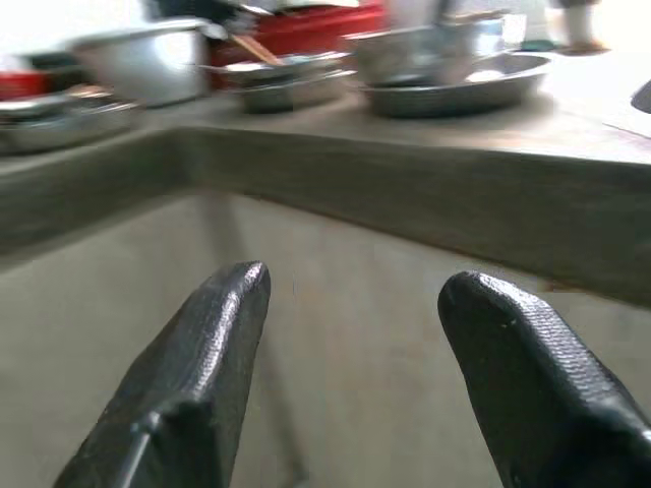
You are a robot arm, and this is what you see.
- By how much does the camera's distance to point x=583, y=109 exceed its distance to point x=500, y=154?
- 2.4 inches
- What's the z-distance of point x=246, y=369 from the camera?
- 3.1 inches
- how far is it point x=246, y=369 to point x=583, y=109
- 13.4 inches
- Is point x=74, y=117 farther from the camera than point x=605, y=112, or is it the other way around?
- Point x=74, y=117
- Distance of point x=605, y=112 relative to point x=40, y=255?
- 20.5 inches
